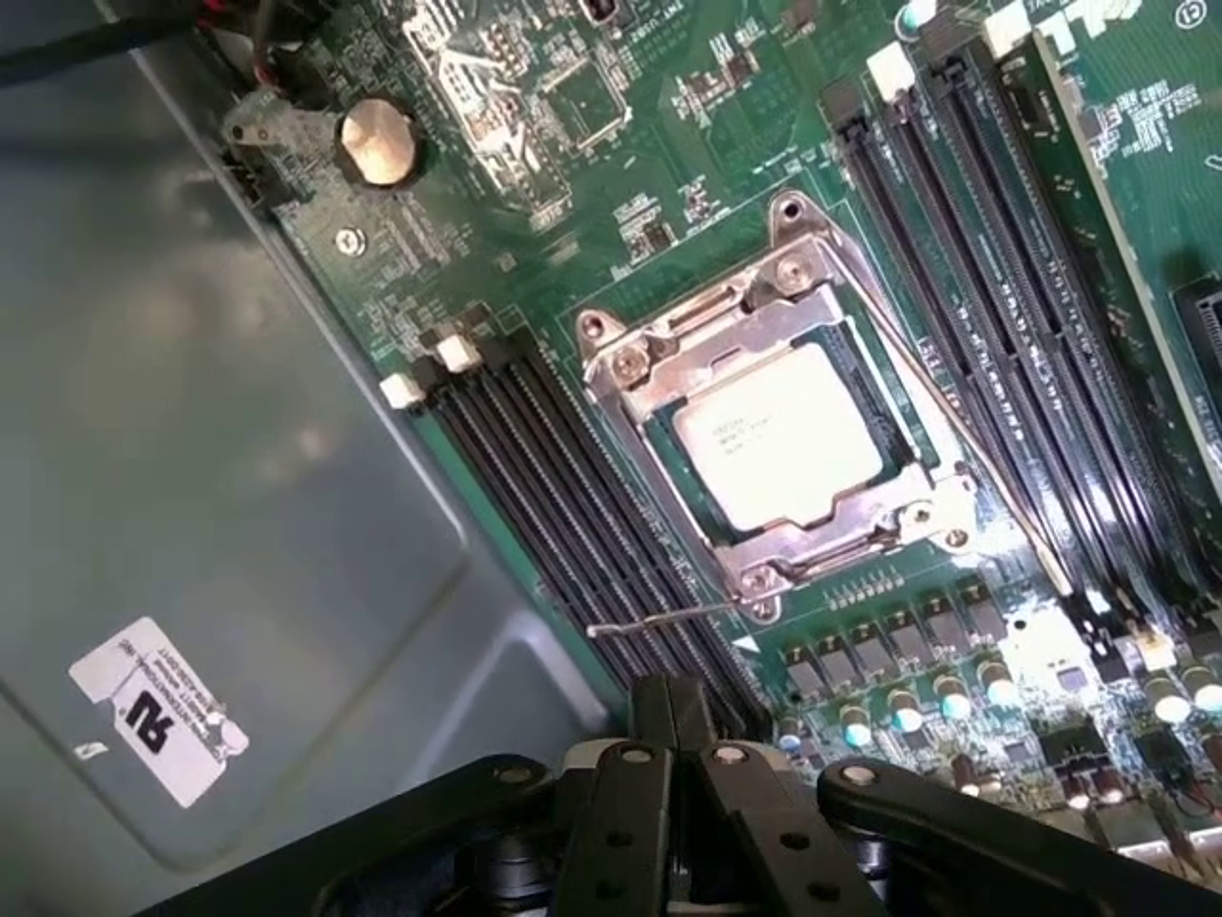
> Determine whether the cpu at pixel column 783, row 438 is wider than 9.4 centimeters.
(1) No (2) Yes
1
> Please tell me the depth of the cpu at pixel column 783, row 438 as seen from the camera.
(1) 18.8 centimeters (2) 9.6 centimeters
1
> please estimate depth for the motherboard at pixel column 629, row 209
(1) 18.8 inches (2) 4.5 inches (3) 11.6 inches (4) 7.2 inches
4
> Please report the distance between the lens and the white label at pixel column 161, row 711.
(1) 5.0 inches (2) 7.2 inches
1
